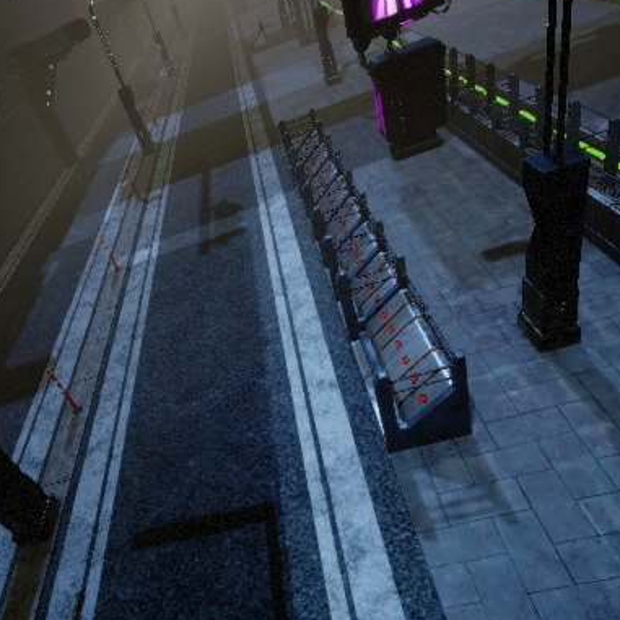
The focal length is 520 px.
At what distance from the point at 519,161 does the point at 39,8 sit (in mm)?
26868

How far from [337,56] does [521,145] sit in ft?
52.9

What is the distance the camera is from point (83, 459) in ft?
25.5

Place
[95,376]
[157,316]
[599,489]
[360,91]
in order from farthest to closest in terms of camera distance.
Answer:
[360,91] → [157,316] → [95,376] → [599,489]

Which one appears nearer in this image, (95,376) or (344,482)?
(344,482)

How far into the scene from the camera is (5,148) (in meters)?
18.4

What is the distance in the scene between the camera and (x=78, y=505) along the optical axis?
701 centimetres

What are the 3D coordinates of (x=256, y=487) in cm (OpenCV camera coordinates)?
(-71, 234, 661)

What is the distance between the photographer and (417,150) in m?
13.7

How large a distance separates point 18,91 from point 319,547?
2279cm

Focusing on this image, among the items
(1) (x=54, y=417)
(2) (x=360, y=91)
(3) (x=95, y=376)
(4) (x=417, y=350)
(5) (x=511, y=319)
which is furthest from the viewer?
(2) (x=360, y=91)

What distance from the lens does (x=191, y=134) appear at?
21.6 meters

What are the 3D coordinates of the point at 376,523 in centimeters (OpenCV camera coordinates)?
(74, 244, 588)

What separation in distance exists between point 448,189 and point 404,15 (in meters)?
3.77

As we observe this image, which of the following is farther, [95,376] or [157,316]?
[157,316]

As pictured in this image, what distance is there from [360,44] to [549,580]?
35.8 ft

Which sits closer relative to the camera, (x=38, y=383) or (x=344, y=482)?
(x=344, y=482)

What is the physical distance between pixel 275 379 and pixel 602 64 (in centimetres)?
1571

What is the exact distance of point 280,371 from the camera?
27.5 feet

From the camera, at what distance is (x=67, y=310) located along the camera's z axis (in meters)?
12.1

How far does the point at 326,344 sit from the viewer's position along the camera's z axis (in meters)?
8.67

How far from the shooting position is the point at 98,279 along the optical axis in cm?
1306

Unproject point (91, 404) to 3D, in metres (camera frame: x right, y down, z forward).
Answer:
(-3.98, 1.72, 8.87)
